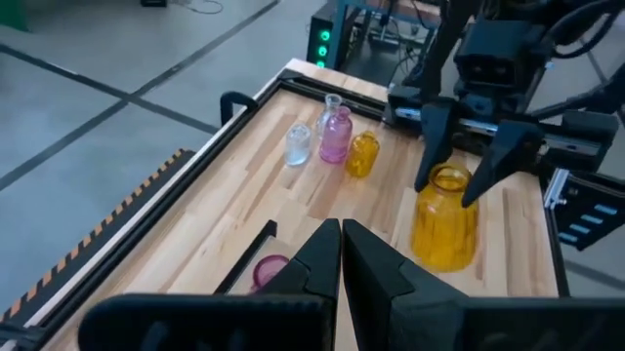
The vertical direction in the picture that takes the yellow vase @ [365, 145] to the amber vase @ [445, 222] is down.
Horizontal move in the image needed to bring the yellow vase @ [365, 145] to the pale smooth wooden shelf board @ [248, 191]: left.
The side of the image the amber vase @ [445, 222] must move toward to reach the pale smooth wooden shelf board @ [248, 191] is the left.
